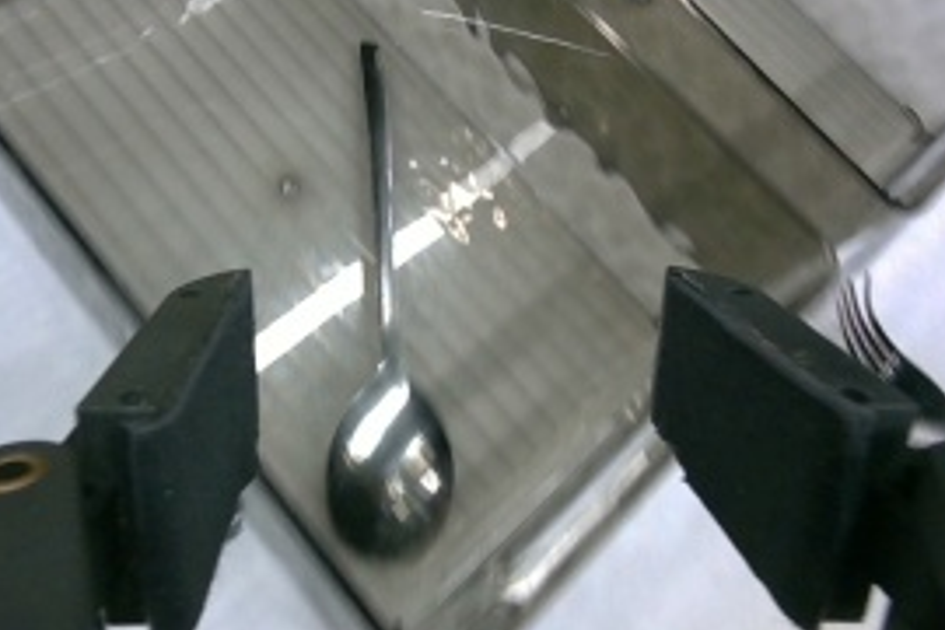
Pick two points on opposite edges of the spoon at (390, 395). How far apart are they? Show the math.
Real size ~ 13.9 cm
Edge pixels: (390, 141), (390, 554)
Apparent size = 554 - 141 = 413 px
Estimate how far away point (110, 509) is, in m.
0.07
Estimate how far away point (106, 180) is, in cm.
24.5
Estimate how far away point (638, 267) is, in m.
0.27
